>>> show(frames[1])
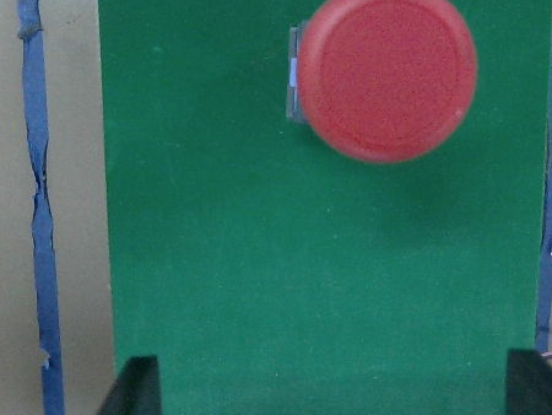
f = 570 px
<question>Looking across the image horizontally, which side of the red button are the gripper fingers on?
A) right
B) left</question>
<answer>B</answer>
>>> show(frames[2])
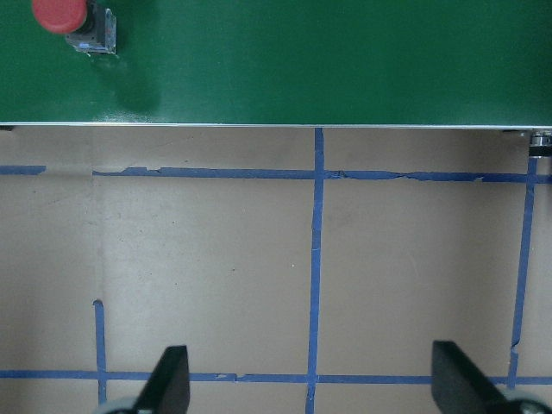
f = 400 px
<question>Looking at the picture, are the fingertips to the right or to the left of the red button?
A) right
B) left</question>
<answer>A</answer>
